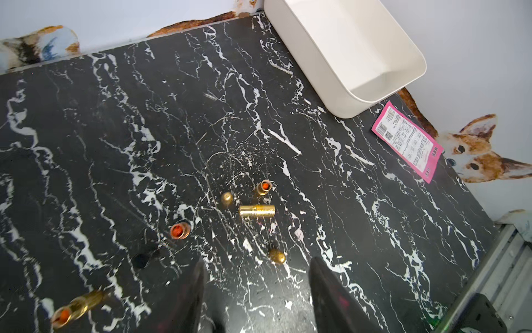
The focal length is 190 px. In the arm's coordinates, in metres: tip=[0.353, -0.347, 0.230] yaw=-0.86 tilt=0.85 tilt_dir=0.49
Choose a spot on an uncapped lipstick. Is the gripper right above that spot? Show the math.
Uncapped lipstick: pixel (263, 187)
Going straight down, the gripper lands at: (227, 246)
Gap right in the image ≈ 0.046 m
Gap up in the image ≈ 0.078 m
Image right, in the arm's axes = (cos(yaw), sin(yaw)) = (cos(-0.86), sin(-0.86)) = (0.652, -0.758)
Image up, in the arm's axes = (-sin(yaw), cos(yaw)) = (0.758, 0.652)
Move = gap right × image right + gap up × image up = 0.046 × (0.652, -0.758) + 0.078 × (0.758, 0.652) = (0.089, 0.016) m
New position = tip + move = (0.353, -0.347) + (0.089, 0.016) = (0.442, -0.331) m
Length of the move = √(0.089² + 0.016²) = 0.090 m
Lined up (within 0.02 m)? 0.090 ≥ 0.02, so no
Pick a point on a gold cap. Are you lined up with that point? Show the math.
Gold cap: pixel (277, 255)
Going straight down, the gripper lands at: (227, 246)
Gap right in the image ≈ 0.072 m
Gap up in the image ≈ -0.012 m
Image right, in the arm's axes = (cos(yaw), sin(yaw)) = (cos(-0.86), sin(-0.86)) = (0.652, -0.758)
Image up, in the arm's axes = (-sin(yaw), cos(yaw)) = (0.758, 0.652)
Move = gap right × image right + gap up × image up = 0.072 × (0.652, -0.758) + (-0.012) × (0.758, 0.652) = (0.038, -0.062) m
New position = tip + move = (0.353, -0.347) + (0.038, -0.062) = (0.391, -0.409) m
Length of the move = √(0.038² + (-0.062)²) = 0.073 m
Lined up (within 0.02 m)? 0.073 ≥ 0.02, so no
